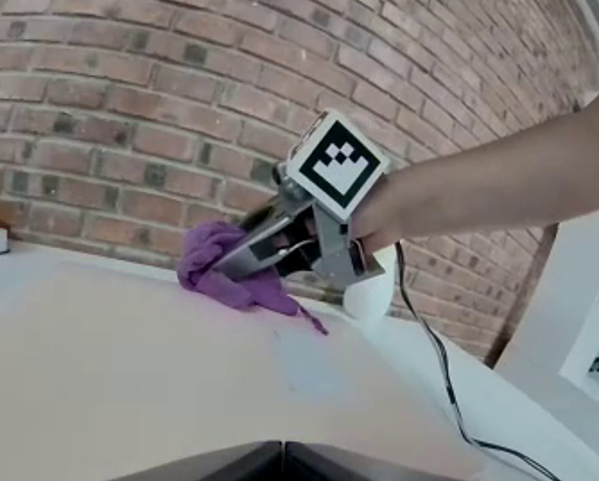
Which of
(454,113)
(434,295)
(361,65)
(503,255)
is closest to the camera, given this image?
(361,65)

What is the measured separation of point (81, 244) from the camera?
17.73 inches

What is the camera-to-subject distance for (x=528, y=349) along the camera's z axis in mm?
876

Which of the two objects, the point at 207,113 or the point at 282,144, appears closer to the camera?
the point at 207,113

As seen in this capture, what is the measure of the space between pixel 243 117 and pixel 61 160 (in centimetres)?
35.2

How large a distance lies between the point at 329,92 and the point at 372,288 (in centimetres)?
43.2

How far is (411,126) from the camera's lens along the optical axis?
2.187ft

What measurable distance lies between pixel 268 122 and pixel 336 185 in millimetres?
380

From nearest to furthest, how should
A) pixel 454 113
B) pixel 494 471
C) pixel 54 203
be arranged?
pixel 494 471, pixel 54 203, pixel 454 113

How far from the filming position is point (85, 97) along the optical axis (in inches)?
16.45

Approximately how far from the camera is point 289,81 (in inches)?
21.57

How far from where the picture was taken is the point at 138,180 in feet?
1.57

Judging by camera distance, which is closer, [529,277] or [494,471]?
[494,471]

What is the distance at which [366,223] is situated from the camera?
259 millimetres

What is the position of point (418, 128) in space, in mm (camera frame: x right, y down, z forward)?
(298, -294, 675)

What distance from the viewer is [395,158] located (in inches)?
26.20

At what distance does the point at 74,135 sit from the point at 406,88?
2.352ft

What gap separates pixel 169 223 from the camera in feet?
1.67

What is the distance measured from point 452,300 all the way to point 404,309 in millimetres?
231

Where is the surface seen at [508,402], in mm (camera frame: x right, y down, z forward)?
(409, 282, 384)

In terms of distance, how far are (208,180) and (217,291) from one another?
0.33 meters

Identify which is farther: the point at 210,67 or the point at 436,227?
the point at 210,67

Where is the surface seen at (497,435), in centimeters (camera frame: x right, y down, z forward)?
(28.3, 24.8, 26.4)
